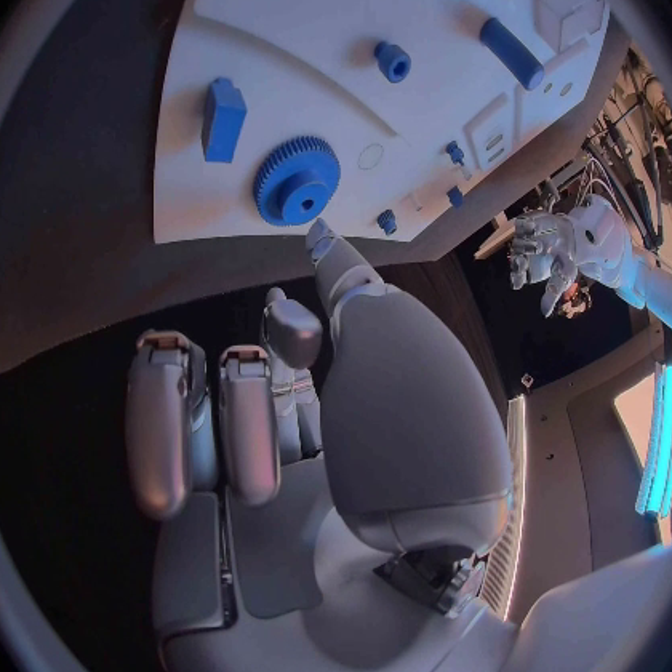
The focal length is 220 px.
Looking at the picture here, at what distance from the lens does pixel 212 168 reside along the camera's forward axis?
9.5 centimetres

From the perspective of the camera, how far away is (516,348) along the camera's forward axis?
2.256m

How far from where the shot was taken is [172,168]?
3.12 inches

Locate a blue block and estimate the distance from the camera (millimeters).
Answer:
(224, 117), 56 millimeters

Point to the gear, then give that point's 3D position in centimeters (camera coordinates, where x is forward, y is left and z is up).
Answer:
(295, 183), at (11.5, 2.4, 7.3)

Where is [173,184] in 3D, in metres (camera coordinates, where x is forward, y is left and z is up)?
(0.087, 0.089, 0.066)

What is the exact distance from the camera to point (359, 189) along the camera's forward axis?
178mm

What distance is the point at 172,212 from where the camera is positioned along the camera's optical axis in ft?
0.330

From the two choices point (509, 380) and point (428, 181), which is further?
point (509, 380)

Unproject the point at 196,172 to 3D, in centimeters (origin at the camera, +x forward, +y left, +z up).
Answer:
(9.0, 7.6, 7.1)

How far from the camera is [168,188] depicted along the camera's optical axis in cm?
8.7

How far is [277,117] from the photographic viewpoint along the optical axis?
0.288 ft

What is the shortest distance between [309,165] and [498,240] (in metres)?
1.738

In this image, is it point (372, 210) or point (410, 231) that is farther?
point (410, 231)

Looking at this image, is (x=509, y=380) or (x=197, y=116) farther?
(x=509, y=380)

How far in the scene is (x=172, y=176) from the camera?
83mm

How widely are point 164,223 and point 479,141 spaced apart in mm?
282

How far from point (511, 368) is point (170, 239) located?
324.6cm

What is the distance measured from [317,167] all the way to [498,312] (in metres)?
3.098
